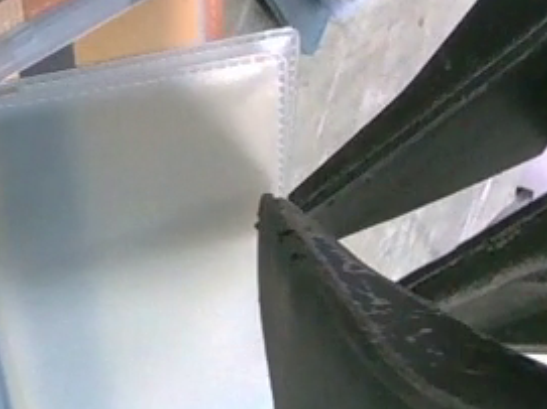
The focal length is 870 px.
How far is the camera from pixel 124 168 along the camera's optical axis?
0.146 m

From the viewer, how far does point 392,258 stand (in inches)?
16.87

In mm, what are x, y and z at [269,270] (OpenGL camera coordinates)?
(-1, -10, -134)

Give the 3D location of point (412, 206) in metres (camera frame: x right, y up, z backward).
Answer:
(0.028, 0.000, -0.188)

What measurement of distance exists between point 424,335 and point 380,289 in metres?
0.014

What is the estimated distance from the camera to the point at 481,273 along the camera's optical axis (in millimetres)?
152

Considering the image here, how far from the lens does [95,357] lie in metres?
0.165

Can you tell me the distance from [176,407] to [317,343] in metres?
0.087

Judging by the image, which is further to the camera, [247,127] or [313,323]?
[247,127]

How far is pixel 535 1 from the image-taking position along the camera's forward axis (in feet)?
0.513

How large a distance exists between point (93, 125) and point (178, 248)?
30 mm

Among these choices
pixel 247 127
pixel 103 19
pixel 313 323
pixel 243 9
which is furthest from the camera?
pixel 243 9

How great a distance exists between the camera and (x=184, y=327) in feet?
0.548

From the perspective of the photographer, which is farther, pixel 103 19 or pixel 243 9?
pixel 243 9

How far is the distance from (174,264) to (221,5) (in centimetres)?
7.5

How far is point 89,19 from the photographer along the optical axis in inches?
6.47

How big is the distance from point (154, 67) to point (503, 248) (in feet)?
0.213

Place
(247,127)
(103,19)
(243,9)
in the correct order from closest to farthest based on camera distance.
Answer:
(247,127) < (103,19) < (243,9)

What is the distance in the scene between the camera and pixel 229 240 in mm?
159

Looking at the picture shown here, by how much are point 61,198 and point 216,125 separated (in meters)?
0.029

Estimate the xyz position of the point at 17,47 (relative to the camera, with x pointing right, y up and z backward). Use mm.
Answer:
(-46, 28, -150)

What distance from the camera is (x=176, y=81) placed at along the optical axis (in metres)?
0.140
